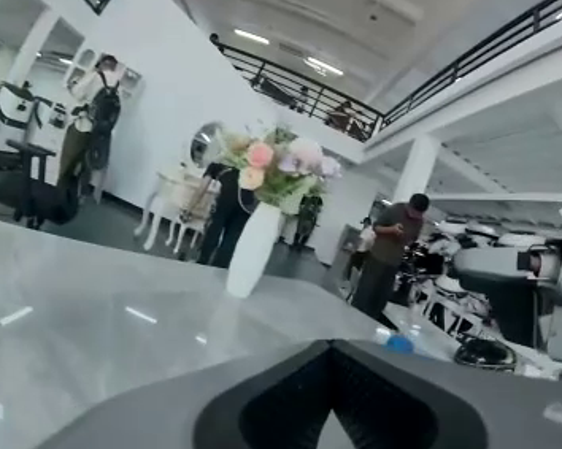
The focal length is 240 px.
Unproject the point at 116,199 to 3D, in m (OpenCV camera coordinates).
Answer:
(-2.508, -0.376, 3.411)

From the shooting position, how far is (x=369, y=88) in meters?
7.504

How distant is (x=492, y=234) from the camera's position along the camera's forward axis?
1.308 m

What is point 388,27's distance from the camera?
4717mm

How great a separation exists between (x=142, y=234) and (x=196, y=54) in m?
2.724

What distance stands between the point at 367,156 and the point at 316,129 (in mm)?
1210

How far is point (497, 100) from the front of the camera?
4.328ft

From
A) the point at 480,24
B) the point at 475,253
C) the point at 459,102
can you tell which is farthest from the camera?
the point at 480,24

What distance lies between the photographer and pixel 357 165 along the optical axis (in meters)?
5.303

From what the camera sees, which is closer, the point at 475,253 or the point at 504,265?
the point at 504,265

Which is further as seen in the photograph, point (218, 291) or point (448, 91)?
point (448, 91)

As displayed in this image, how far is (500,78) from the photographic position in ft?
4.248

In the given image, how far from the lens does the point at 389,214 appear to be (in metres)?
1.972

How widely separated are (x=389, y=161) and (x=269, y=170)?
14.087 ft

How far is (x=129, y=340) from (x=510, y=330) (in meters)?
0.454

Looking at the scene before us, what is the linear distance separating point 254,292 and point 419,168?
265.4cm

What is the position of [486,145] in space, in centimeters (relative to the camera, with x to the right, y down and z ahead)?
(259.1, -105.0, 230.4)

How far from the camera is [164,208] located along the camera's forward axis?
2.479 m

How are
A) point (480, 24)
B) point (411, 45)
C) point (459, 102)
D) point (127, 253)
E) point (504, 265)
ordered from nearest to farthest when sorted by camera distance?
point (504, 265)
point (127, 253)
point (459, 102)
point (480, 24)
point (411, 45)

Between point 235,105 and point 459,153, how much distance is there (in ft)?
11.116

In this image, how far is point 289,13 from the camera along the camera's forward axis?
18.355ft

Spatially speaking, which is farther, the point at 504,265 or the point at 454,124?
the point at 454,124

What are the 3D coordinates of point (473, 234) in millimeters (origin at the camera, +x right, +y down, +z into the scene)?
(1422, 74, 1432)
